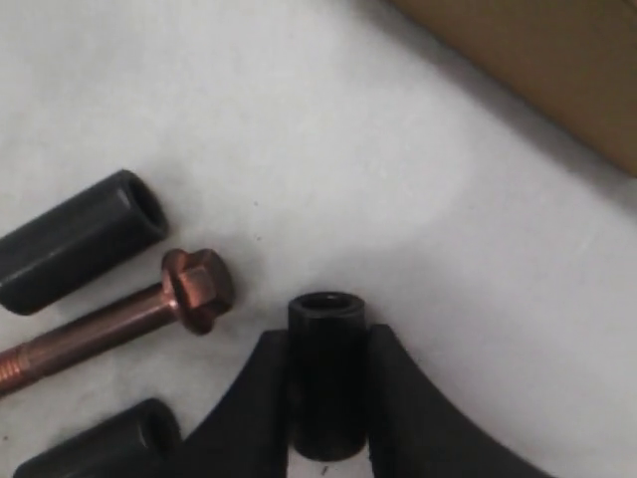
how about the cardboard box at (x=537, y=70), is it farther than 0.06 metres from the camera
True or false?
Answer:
true
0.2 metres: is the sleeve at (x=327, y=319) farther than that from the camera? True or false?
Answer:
false
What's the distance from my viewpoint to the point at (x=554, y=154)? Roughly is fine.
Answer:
Around 0.12 metres.
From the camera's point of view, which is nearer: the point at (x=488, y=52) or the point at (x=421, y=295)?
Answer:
The point at (x=488, y=52) is the nearer one.
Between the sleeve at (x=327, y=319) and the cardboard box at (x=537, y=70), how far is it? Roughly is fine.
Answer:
approx 0.06 metres
